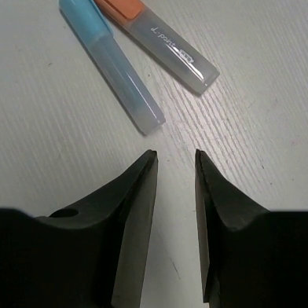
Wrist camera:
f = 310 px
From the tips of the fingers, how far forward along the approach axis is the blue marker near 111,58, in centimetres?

9 centimeters

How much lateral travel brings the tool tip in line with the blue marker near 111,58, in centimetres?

left by 5 centimeters

